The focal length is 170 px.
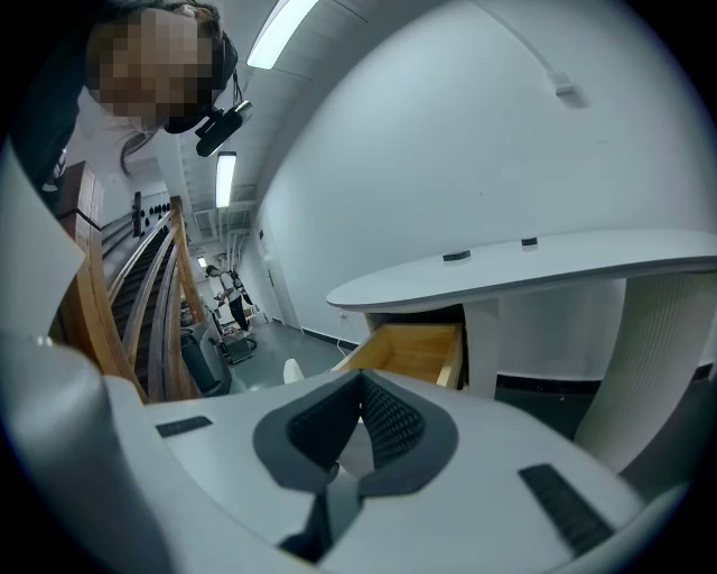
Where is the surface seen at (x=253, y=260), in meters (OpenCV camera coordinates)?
(-2.587, -0.549, 3.675)

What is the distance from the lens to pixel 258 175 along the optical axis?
2255mm

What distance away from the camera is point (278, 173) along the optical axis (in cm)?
181.1

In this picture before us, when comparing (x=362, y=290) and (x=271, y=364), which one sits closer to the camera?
(x=362, y=290)

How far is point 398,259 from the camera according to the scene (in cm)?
101.0

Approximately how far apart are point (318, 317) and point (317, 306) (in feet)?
0.56

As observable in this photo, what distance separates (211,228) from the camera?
9.057ft

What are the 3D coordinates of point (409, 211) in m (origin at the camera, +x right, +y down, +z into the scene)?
(0.264, -0.394, 0.867)

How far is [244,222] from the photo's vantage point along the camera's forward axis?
329.6 cm

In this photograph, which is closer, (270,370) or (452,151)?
(452,151)

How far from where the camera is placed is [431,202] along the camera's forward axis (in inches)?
30.14

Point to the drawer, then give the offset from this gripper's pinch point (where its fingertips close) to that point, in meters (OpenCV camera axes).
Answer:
(417, 348), offset (0.158, 0.121, 0.322)

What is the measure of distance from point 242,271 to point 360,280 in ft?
18.74

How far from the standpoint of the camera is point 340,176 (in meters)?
1.14

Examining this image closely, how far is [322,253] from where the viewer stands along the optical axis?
5.159 ft

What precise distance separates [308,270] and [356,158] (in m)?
1.24

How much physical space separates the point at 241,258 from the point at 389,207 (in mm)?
5446

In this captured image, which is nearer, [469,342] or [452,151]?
[469,342]
